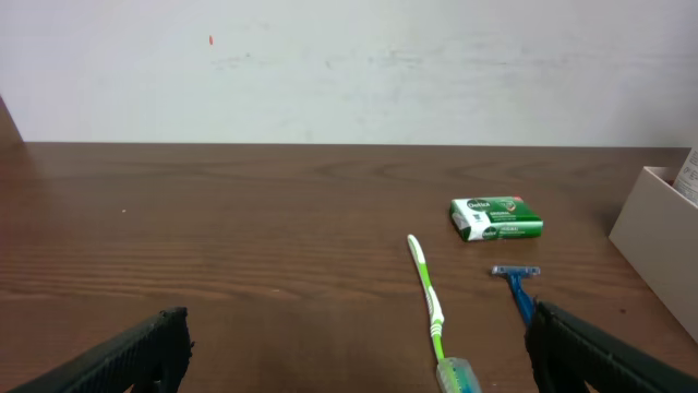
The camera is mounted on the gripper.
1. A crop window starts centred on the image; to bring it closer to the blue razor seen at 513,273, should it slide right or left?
right
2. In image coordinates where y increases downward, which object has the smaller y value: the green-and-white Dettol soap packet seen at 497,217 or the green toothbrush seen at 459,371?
the green-and-white Dettol soap packet
